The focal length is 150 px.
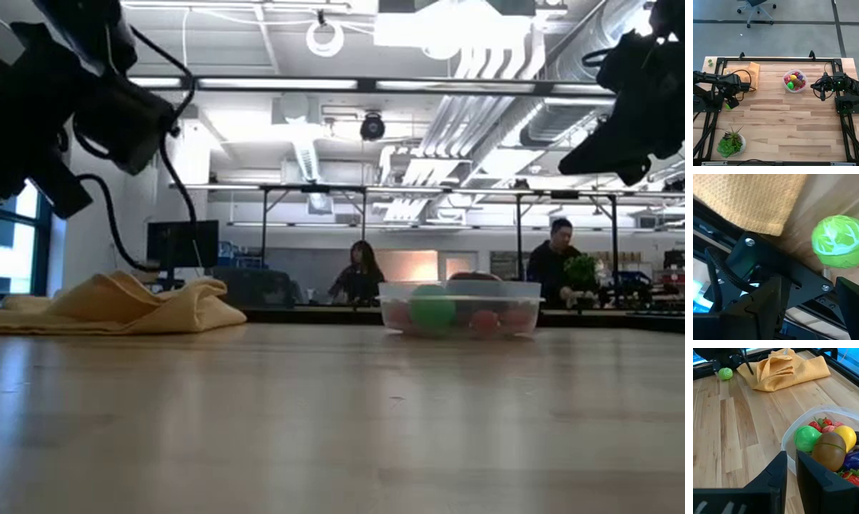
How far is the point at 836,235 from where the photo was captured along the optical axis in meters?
0.113

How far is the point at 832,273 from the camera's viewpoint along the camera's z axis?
0.645ft

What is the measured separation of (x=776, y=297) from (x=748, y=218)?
8.3cm

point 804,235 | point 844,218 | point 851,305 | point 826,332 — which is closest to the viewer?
point 851,305

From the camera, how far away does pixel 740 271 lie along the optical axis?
186 mm

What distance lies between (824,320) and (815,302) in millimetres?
50

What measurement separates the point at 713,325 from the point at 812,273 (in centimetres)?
14.1

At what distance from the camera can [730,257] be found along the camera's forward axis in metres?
0.176

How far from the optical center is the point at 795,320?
13.25 inches

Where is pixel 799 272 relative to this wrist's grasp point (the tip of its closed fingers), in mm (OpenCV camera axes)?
(1, -3, 63)

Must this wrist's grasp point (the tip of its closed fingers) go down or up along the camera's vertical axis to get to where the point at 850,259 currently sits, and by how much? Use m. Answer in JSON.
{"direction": "up", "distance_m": 0.019}

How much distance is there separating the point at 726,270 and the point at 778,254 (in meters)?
0.053

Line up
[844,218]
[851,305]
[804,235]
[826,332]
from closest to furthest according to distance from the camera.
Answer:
[851,305] < [844,218] < [804,235] < [826,332]

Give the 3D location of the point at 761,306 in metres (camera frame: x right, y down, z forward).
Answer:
(-0.006, 0.020, 0.063)

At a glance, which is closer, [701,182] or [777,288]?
[777,288]

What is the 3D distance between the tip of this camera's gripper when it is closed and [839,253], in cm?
3.6

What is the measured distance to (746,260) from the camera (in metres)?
0.173

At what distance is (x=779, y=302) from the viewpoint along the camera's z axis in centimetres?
9.7

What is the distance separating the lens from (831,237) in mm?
115

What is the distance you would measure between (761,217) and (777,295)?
0.080 meters

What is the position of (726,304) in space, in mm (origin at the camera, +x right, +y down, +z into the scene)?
(-73, 72, 238)

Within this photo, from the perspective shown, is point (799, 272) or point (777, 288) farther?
point (799, 272)

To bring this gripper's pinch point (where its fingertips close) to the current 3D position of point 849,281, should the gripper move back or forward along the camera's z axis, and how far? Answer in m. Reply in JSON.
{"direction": "back", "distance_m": 0.018}

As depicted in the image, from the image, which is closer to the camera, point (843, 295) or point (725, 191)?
point (843, 295)

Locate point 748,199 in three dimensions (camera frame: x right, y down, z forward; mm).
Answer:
(-22, -48, 127)

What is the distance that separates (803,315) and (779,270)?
0.180 metres

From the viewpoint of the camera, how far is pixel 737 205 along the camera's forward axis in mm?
132
